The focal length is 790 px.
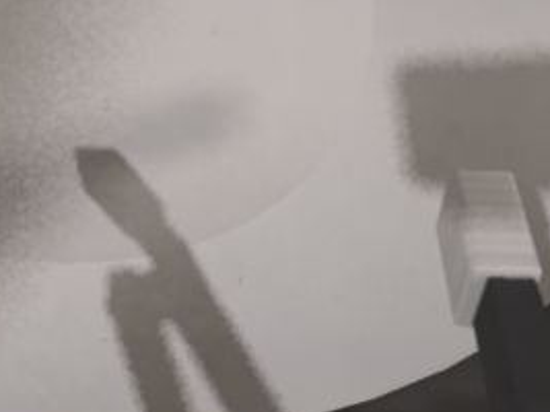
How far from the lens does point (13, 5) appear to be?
0.440 ft

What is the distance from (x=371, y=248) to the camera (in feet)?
0.573

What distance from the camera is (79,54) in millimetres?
143

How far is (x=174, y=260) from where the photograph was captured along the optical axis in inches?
7.45

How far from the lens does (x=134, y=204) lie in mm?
175

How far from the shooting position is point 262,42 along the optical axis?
14.1cm
